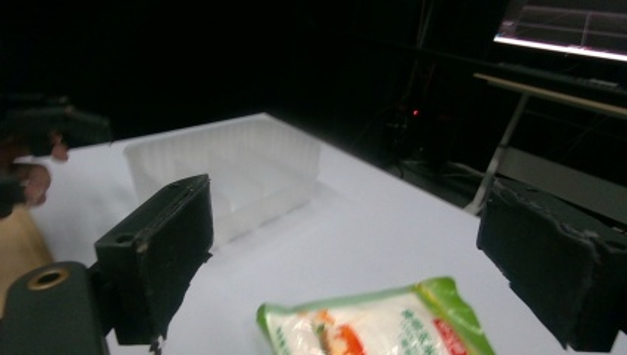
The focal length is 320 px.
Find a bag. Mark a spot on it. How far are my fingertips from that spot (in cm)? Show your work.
Where the fingertips would meet: pixel (338, 196), depth ≈ 11.2 cm
Bag: pixel (377, 327), depth ≈ 28.3 cm
Ahead = object depth - fingertip depth = 28.3 - 11.2 = 17.1 cm
Right of the fingertips ≈ 4.9 cm
Down from the fingertips ≈ 12.7 cm
Distance = √(ahead² + right² + down²) = √(17.1² + 4.9² + 12.7²) = 21.9 cm
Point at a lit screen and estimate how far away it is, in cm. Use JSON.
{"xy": [562, 30], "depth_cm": 132.9}
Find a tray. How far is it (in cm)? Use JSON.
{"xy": [229, 166], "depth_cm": 43.6}
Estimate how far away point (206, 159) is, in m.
0.476
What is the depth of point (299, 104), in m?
1.606
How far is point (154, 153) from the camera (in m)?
0.413
